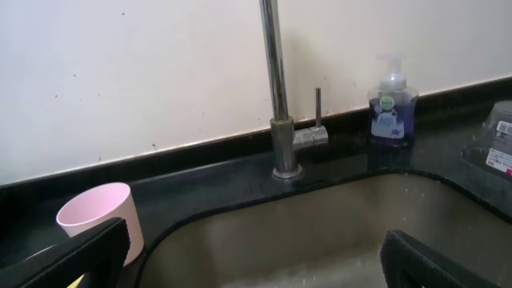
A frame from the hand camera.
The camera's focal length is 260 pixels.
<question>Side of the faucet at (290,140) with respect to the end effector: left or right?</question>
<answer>right</answer>
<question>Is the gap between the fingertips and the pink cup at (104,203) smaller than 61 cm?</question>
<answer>Yes.</answer>
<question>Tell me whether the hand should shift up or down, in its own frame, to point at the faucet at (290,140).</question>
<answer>down</answer>
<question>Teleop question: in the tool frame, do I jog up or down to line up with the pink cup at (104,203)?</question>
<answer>down</answer>
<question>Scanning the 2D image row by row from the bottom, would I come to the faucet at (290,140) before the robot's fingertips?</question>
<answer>No.</answer>
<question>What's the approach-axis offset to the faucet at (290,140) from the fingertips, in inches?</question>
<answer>12.2</answer>
